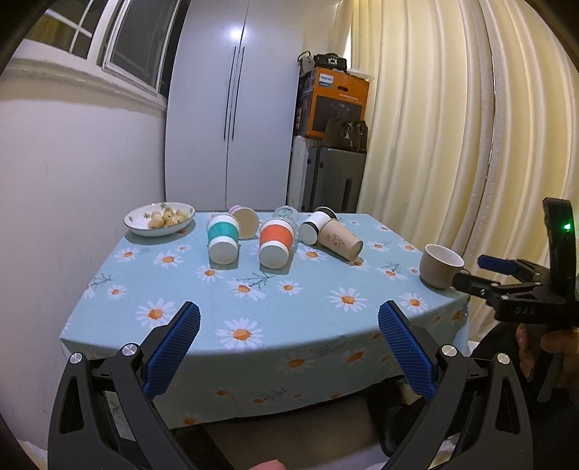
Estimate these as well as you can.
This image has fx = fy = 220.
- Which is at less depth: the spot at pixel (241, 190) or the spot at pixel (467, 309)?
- The nearer one is the spot at pixel (467, 309).
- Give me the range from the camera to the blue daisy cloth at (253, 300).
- 33.6 centimetres, roughly.
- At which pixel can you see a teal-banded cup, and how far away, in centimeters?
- (223, 239), 39.3 centimetres
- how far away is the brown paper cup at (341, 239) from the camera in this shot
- The depth is 47.0 centimetres.
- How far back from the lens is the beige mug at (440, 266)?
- That's 36.9 centimetres.
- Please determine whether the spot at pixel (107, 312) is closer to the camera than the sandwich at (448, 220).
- This image doesn't seem to have a sandwich in it.
